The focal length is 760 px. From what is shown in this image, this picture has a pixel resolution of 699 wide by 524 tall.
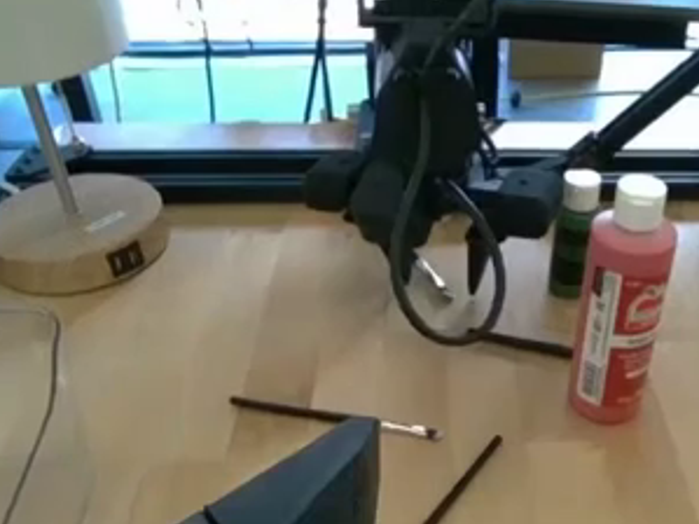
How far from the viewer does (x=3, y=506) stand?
1.520 feet

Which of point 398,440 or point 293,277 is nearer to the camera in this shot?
point 398,440

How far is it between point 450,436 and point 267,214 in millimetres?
320

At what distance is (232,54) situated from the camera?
3.199m

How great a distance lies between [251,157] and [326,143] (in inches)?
3.06

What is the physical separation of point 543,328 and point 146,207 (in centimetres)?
34.9

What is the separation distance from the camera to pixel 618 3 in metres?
0.987

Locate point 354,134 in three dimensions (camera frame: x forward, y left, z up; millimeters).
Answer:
(811, -9, 132)

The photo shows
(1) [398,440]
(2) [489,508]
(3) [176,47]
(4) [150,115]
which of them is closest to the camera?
(2) [489,508]

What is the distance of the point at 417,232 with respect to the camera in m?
0.488

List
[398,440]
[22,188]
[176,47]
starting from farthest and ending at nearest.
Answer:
[176,47], [22,188], [398,440]

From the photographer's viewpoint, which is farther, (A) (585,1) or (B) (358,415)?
(A) (585,1)

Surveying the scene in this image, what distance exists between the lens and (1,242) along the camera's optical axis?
25.32 inches

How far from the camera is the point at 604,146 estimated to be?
68.3cm

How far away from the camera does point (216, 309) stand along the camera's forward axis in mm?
606

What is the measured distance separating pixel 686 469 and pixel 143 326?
0.401 metres

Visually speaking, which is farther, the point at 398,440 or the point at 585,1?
the point at 585,1

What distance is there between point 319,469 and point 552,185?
0.462 metres

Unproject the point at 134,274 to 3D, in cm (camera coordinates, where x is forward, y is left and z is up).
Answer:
(65.2, 17.1, -1.2)

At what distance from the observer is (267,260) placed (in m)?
0.658

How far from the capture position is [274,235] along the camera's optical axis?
690 mm

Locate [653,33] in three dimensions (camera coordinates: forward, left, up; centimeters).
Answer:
(99.8, -41.3, 31.1)

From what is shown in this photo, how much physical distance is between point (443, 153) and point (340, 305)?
7.53 inches
